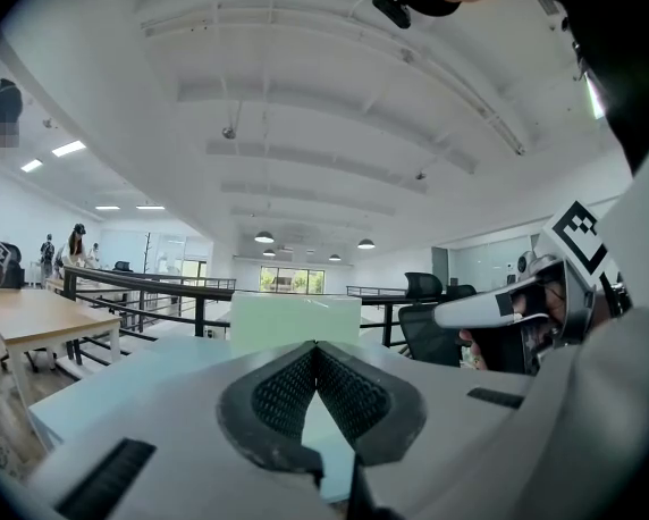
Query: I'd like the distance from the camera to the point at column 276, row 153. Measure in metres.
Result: 3.291 m.
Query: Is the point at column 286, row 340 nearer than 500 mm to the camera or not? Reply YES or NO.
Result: YES
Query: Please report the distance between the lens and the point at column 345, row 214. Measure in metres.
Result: The point at column 345, row 214 sits about 6.051 m away.
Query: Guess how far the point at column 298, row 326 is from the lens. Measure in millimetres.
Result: The camera is 286 mm from the point at column 298, row 326.
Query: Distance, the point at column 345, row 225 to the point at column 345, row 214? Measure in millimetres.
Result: It comes to 614 mm.
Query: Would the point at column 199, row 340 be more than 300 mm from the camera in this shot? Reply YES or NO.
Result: YES
